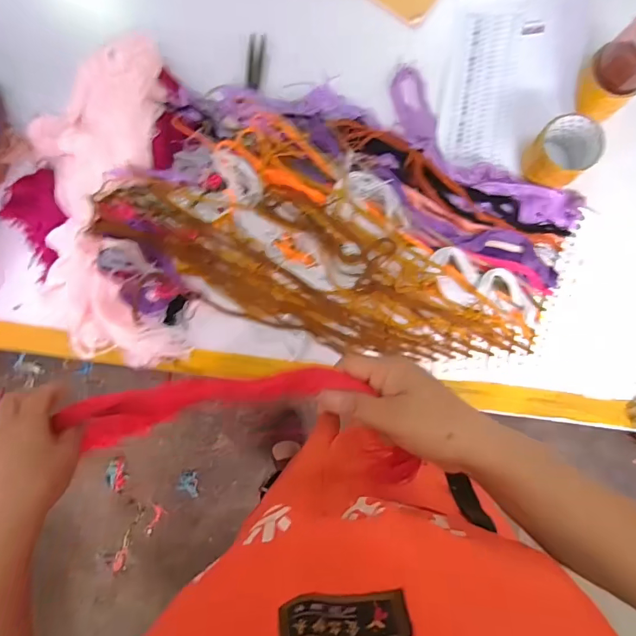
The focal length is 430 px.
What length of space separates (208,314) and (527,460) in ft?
1.634

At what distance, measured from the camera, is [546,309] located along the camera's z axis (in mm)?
650

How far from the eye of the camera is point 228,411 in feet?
4.401

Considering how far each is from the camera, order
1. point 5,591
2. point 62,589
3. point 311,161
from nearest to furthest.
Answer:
point 5,591
point 311,161
point 62,589

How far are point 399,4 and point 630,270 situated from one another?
55.4cm

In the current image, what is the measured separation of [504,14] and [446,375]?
0.574m

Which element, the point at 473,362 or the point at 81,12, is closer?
the point at 473,362

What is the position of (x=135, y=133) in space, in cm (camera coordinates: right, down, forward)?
(-26.4, -26.7, 62.9)

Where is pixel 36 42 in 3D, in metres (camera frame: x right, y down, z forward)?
(-0.497, -0.487, 0.765)

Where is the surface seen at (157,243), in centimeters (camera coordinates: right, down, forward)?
(-23.4, -10.9, 63.1)

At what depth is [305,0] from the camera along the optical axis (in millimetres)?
700

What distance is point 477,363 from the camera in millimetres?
656

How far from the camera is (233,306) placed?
0.668 metres

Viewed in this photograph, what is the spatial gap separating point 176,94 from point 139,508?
1.165 meters

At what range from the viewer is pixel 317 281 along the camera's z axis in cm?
64.2

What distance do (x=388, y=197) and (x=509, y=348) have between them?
289 mm

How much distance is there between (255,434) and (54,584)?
780 mm

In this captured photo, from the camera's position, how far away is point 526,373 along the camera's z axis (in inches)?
25.82

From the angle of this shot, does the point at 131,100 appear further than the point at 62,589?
No

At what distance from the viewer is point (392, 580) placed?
8.55 inches

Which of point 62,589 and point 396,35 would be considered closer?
point 396,35

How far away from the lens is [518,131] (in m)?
0.676

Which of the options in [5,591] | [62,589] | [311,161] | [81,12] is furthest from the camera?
[62,589]
